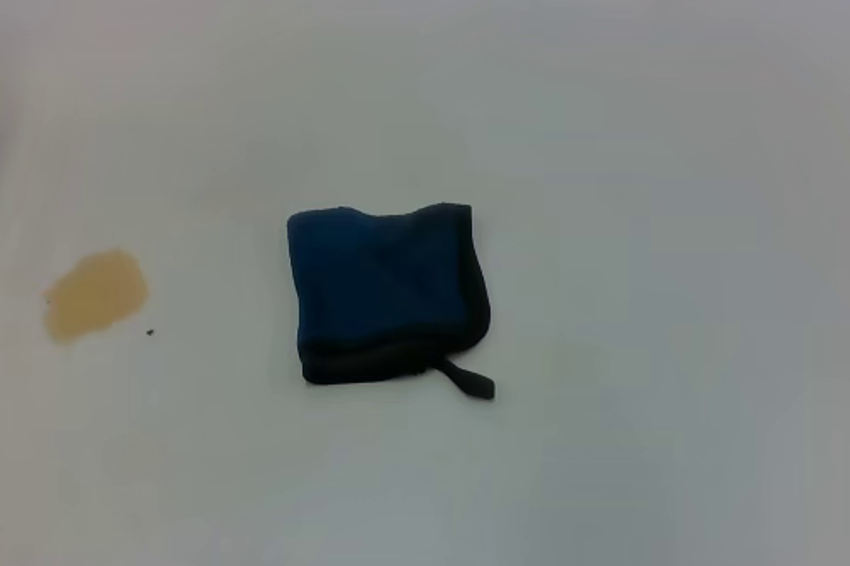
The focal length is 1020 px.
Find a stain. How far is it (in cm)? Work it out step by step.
Pixel: (104, 289)
Endpoints: (46, 312), (141, 274)
Size in the image = √((141 − 46)² + (312 − 274)²) = 102 px
Real size ≈ 5.8 cm
Depth = focal length × real size ÷ size in the image = 1020 × 5.8 ÷ 102 = 58.0 cm
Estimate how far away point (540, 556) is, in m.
0.49
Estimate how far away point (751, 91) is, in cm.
67.1
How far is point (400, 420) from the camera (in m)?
0.54
